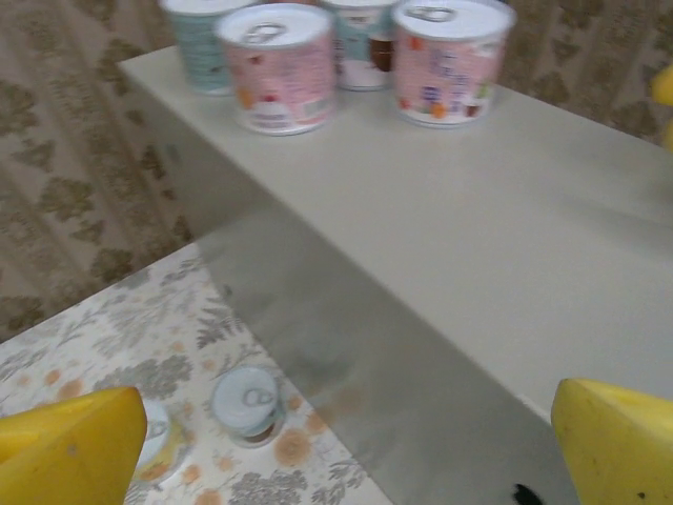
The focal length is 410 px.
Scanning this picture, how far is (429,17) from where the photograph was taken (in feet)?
0.87

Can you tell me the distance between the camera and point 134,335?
1.936 feet

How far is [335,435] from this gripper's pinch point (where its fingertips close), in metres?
0.43

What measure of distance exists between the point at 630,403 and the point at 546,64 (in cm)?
75.4

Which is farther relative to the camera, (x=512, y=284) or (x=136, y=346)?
(x=136, y=346)

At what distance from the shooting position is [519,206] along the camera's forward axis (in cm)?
22.7

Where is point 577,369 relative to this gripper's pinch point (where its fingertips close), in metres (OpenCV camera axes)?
(0.093, 0.012, 0.068)

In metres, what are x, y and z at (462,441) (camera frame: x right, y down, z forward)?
(0.064, 0.099, 0.215)

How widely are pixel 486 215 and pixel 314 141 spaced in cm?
12.6

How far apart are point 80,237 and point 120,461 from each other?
620mm

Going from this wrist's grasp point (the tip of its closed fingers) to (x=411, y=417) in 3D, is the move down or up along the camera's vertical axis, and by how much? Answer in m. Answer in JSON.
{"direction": "down", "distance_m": 0.068}

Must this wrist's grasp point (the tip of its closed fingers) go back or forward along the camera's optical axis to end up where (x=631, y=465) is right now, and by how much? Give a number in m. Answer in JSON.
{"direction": "back", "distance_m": 0.023}

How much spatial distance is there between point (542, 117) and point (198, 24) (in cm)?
25.6

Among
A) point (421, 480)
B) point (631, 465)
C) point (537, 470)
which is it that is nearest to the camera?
point (631, 465)

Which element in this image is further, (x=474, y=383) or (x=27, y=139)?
(x=27, y=139)

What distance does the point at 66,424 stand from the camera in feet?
0.24

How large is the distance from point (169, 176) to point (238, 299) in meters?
0.17

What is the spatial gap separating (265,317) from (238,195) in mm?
188

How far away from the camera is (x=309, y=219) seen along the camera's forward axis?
0.749 ft

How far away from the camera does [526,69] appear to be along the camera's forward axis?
713mm

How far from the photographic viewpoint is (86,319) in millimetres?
612

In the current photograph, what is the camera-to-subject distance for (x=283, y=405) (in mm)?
508

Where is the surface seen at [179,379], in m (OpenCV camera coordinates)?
(-0.214, 0.167, 0.541)

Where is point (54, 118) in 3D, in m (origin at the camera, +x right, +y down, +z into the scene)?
(-0.352, -0.166, 0.498)

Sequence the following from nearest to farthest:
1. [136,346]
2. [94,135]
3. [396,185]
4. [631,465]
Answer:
1. [631,465]
2. [396,185]
3. [94,135]
4. [136,346]

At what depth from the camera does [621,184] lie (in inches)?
9.31

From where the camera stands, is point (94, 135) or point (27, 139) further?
point (94, 135)
